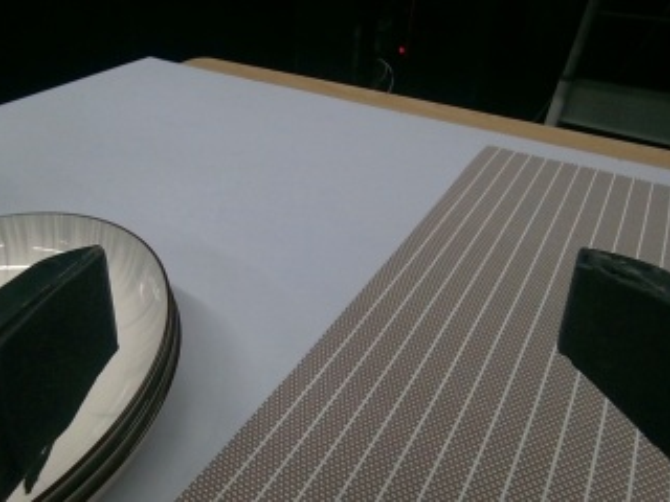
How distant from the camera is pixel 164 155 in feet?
1.301

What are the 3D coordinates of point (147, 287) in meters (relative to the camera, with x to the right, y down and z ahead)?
(-0.091, 0.018, 0.214)

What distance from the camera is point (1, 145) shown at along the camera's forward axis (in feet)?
1.327

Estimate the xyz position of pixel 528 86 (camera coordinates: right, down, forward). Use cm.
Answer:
(65.3, -55.8, 159.3)

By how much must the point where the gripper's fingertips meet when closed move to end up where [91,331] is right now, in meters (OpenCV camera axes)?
(-0.044, 0.008, -0.034)

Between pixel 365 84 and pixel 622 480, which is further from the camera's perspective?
pixel 365 84

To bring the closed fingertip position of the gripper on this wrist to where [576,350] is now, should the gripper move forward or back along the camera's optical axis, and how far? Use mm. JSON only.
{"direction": "back", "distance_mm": 23}

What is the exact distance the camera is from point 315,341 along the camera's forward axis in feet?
0.772

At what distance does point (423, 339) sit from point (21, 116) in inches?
18.97

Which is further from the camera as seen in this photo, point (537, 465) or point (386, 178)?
point (386, 178)

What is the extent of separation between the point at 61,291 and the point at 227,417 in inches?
5.78

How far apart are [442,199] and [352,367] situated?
17.0cm

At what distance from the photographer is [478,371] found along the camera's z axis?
0.724 ft

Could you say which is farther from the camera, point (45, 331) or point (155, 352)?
point (155, 352)

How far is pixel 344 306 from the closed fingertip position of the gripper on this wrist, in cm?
14.6

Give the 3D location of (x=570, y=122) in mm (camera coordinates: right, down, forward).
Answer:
(759, -417, 1532)

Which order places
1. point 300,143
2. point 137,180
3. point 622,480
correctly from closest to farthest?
point 622,480 < point 137,180 < point 300,143

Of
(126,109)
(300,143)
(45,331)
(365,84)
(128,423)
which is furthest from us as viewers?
(365,84)

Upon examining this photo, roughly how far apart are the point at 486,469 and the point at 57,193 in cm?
34.8

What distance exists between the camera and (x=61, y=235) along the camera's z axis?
9.26 inches

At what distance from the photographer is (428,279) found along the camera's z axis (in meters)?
0.274

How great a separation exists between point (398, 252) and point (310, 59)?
5.102 ft

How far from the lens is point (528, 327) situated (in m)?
0.244

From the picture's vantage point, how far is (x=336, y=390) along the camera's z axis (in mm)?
213

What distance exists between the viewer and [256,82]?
555 mm

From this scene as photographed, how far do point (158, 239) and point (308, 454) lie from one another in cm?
18.1

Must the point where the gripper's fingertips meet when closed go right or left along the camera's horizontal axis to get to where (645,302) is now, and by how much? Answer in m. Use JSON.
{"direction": "right", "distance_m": 0.050}
